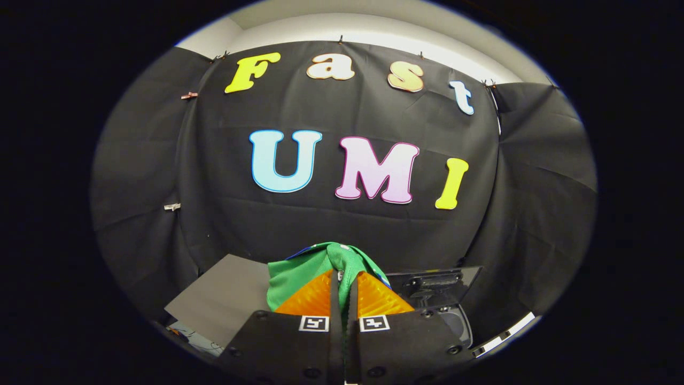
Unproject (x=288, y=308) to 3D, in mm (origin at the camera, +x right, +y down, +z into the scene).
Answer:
(-32, 70, 77)

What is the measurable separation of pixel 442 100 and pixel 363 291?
997 mm

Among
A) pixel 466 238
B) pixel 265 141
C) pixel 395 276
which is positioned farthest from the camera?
pixel 466 238

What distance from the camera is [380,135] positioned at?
28.12 inches

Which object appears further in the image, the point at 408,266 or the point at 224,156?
the point at 408,266

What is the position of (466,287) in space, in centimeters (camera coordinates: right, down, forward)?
(40.8, 34.0, 41.2)

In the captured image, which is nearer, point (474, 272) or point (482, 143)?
point (474, 272)

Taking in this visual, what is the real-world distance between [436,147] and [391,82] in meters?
0.43

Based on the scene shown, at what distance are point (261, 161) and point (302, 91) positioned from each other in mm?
422

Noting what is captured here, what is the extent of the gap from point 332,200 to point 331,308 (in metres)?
0.70

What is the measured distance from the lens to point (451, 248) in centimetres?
85.9

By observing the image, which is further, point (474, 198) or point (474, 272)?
point (474, 198)

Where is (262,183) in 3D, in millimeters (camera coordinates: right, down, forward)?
(-382, -87, 740)

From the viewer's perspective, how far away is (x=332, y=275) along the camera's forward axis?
0.12m

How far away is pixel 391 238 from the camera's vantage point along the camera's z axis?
830mm

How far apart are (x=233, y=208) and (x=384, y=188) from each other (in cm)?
75.8

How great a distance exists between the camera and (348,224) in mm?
807

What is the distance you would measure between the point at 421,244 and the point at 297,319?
916 millimetres

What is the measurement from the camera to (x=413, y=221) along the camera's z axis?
813mm

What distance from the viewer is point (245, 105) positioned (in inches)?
24.94

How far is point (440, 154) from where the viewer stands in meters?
0.74

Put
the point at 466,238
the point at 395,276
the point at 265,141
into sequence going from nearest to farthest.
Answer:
the point at 395,276
the point at 265,141
the point at 466,238

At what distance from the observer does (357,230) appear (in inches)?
32.09
